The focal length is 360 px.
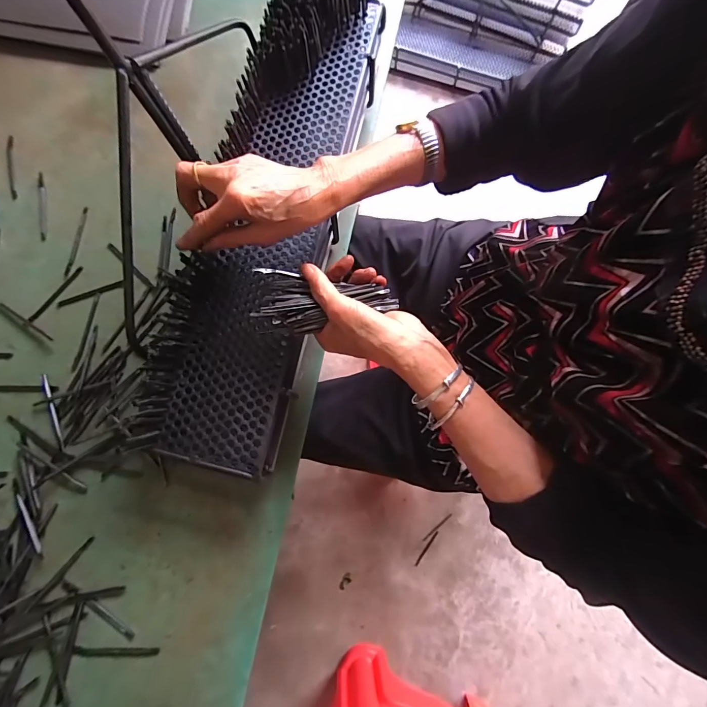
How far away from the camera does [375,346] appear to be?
30.7 cm

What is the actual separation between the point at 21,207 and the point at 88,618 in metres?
0.556

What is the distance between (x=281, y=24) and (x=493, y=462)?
1.703ft

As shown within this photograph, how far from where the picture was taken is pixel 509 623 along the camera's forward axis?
976 mm

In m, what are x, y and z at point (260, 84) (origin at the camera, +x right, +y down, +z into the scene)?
(-0.113, -0.328, 0.417)

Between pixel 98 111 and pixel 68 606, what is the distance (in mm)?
686

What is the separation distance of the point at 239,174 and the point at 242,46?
41.6 centimetres

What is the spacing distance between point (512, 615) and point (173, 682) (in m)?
0.896

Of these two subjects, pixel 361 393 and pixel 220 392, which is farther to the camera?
pixel 361 393

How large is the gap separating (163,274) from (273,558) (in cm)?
39.4

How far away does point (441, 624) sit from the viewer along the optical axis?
97.3 cm

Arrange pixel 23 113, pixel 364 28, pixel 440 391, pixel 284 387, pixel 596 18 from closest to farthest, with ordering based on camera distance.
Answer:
1. pixel 440 391
2. pixel 284 387
3. pixel 364 28
4. pixel 23 113
5. pixel 596 18

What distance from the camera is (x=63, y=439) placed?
449 millimetres

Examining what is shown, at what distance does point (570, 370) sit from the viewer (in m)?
0.273

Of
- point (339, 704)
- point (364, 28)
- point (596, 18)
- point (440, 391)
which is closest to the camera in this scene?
point (440, 391)

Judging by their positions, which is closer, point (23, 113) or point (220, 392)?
point (220, 392)

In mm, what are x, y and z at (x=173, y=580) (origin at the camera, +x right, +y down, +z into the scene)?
(-212, 266, 428)

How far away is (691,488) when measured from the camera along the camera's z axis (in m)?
0.210

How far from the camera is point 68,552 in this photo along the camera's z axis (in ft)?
1.401

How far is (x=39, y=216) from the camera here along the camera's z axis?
0.502 m

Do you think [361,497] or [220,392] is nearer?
[220,392]

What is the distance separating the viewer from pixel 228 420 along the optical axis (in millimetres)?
376

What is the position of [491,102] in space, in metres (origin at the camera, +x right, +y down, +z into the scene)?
(0.135, -0.245, 0.340)
